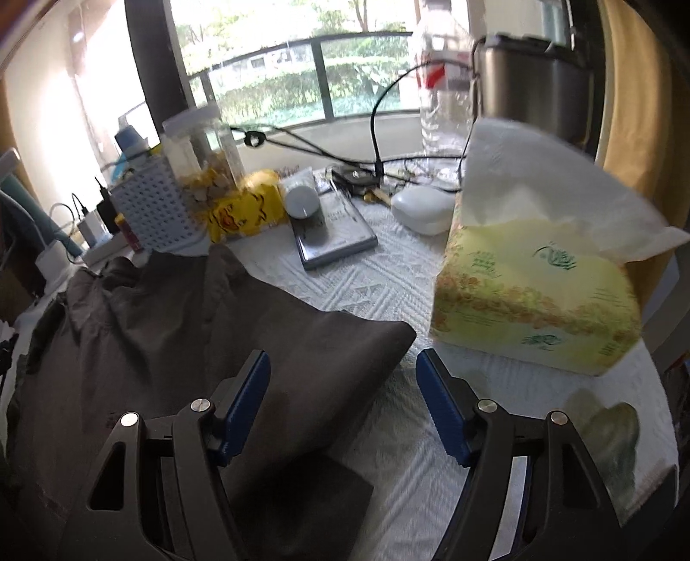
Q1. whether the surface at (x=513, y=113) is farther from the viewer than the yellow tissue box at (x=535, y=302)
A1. Yep

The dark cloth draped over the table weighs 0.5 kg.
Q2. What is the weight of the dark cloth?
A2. The dark cloth weighs 0.5 kg.

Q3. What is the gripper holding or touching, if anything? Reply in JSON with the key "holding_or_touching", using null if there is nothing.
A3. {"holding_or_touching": null}

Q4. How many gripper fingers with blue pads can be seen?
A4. There are two gripper fingers with blue pads.

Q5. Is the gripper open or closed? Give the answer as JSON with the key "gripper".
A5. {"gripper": "open"}

